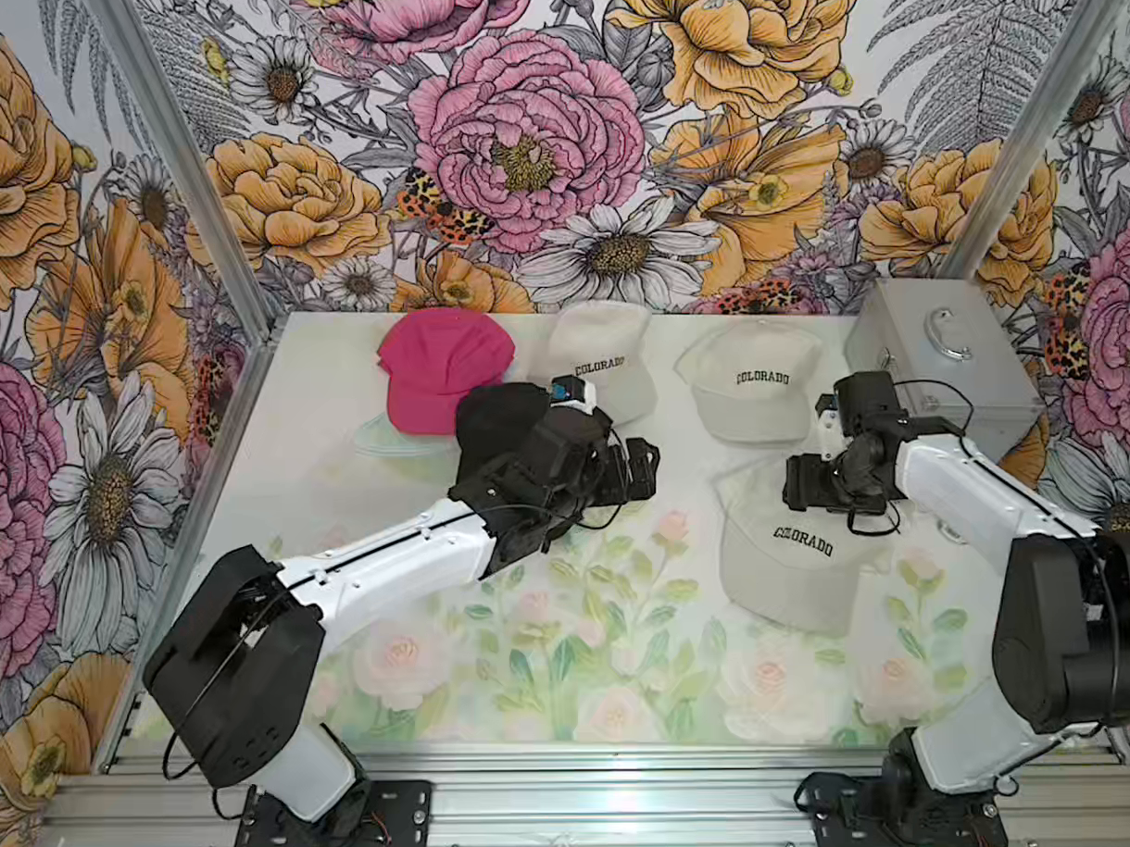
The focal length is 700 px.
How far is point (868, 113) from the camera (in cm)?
98.7
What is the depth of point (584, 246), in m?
1.16
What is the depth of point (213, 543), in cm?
98.1
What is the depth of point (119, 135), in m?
0.89
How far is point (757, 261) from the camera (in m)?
1.19
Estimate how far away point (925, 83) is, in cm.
95.6
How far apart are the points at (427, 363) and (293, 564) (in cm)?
63.5
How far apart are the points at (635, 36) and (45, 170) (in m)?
0.70
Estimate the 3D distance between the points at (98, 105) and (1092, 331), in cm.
127.0
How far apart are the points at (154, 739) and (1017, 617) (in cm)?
89.1
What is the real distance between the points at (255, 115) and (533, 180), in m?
0.40
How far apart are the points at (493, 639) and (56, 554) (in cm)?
50.1
